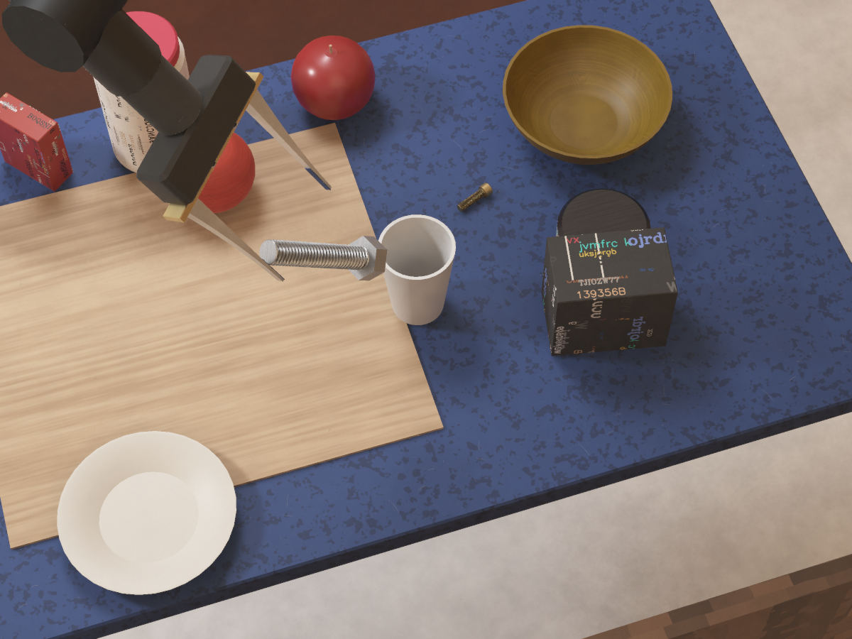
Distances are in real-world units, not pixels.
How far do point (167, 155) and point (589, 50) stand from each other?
0.598 m

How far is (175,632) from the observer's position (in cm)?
235.5

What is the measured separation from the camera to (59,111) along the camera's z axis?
2.139 metres

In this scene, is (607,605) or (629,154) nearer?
(629,154)

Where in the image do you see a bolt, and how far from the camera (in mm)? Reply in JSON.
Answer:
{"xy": [329, 255], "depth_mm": 1322}

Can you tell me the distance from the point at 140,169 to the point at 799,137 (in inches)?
71.04

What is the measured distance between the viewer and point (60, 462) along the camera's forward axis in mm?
1456

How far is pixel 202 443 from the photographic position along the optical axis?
1465mm

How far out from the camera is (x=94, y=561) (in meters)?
1.396

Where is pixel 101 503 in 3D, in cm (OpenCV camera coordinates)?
(-27.3, 15.5, 143.1)

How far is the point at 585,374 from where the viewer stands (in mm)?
1501

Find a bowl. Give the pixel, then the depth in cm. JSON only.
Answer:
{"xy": [587, 94], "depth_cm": 165.8}

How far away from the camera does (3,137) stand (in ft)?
5.189

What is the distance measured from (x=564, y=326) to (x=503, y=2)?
87.5 cm

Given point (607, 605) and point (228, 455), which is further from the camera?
point (607, 605)

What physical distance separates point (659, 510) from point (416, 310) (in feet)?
3.441

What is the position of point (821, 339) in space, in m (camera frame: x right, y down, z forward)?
(0.354, 0.018, 1.518)

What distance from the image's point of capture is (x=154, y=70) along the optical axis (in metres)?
1.148

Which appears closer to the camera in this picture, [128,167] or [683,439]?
[683,439]
